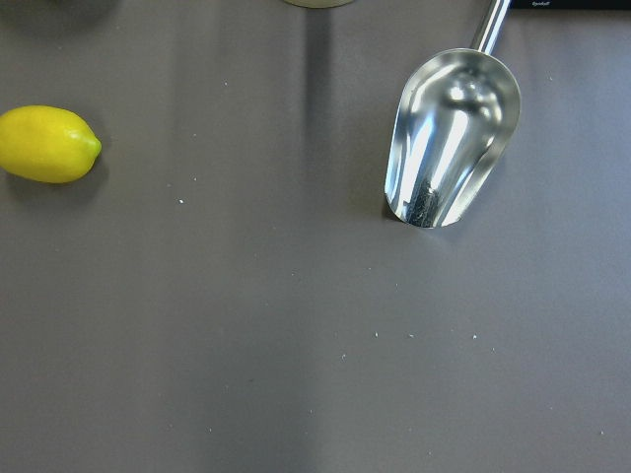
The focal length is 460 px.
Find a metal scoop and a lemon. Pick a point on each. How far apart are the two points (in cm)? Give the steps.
Metal scoop: at (460, 99), depth: about 38.7 cm
Lemon: at (49, 145), depth: about 36.2 cm
Offset in the image plane: about 33.7 cm
Depth offset = 38.7 - 36.2 = 2.5 cm
Total distance = sqrt(offset in the image plane^2 + depth offset^2) = sqrt(33.7^2 + 2.5^2) = 33.8 cm
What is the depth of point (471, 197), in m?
0.377
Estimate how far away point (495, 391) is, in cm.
36.8
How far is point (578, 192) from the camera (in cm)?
39.6
